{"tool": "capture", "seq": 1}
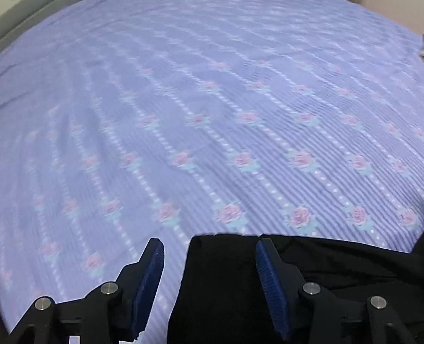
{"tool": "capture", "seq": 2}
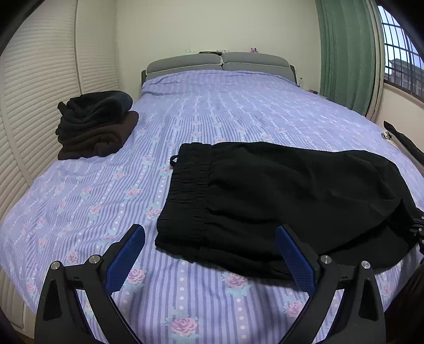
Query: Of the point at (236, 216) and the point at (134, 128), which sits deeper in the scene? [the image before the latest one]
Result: The point at (134, 128)
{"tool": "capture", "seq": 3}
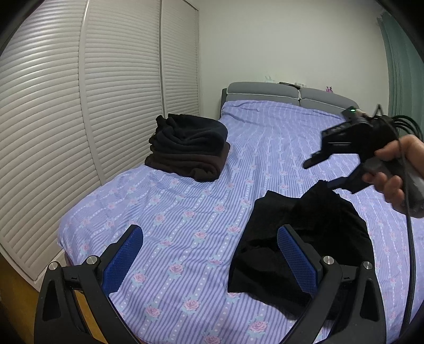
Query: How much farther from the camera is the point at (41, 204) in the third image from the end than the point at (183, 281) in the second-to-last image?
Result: 141 mm
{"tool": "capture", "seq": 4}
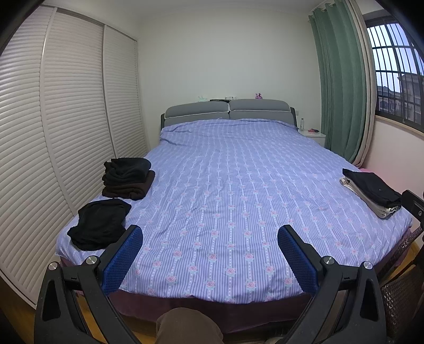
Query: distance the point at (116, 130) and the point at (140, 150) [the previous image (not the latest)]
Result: 330 mm
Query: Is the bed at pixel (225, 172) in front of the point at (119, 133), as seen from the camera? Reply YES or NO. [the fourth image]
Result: YES
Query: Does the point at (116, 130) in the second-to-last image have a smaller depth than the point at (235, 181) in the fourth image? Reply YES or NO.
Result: NO
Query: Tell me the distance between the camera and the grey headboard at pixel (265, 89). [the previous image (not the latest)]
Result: 1651 mm
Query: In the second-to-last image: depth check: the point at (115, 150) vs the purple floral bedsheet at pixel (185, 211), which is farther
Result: The point at (115, 150)
